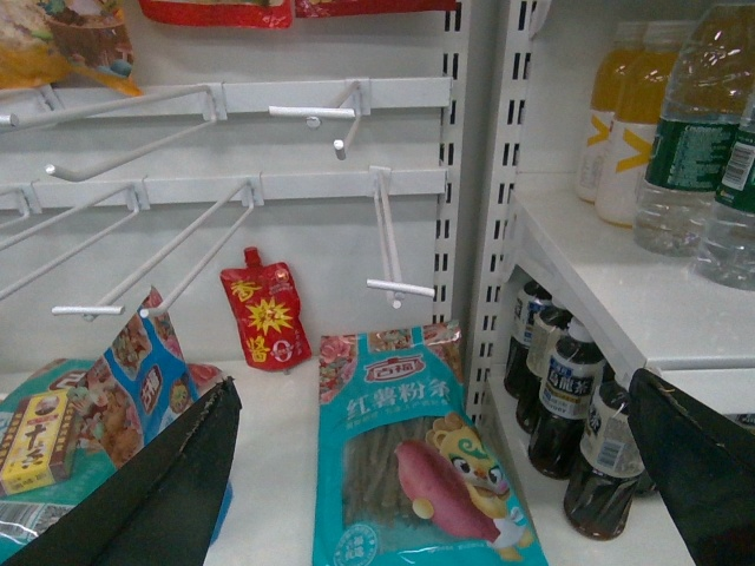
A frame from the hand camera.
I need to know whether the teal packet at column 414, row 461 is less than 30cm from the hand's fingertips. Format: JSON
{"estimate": false}
